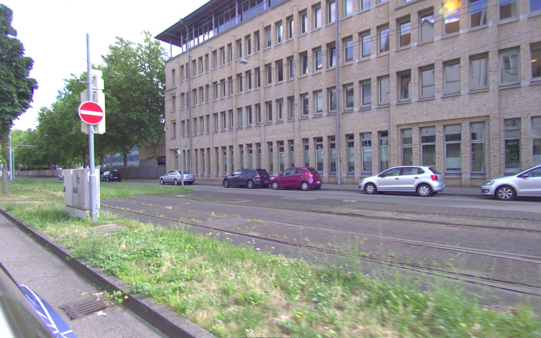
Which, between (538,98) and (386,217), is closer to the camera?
(386,217)

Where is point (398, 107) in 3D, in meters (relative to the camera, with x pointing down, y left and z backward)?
(-3.67, -8.29, -17.65)

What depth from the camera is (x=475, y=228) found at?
627cm

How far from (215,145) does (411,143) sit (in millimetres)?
18519

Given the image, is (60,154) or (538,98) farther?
(60,154)

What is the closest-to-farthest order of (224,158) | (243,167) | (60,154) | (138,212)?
(138,212)
(243,167)
(224,158)
(60,154)

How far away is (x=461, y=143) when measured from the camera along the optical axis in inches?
626

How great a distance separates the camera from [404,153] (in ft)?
59.1

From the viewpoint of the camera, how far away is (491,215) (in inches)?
304

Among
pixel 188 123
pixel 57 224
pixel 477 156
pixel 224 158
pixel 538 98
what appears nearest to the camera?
pixel 57 224

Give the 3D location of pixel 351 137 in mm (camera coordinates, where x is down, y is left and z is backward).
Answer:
(-2163, -6192, -20490)

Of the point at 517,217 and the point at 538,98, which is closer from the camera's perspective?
the point at 517,217

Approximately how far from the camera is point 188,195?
16.4 m

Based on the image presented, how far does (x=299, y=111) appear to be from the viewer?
22.8 meters

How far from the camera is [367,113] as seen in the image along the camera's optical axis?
62.5ft

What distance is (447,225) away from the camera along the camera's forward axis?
674 cm

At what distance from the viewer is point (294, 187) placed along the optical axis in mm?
17737

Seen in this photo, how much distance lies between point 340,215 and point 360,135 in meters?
12.6

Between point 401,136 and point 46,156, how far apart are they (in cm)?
8812

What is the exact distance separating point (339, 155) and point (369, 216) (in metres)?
12.5

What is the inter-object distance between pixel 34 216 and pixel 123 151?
3455 cm

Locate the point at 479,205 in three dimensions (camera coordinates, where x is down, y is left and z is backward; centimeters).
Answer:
(129, -744, -983)

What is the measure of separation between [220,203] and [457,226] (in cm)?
847
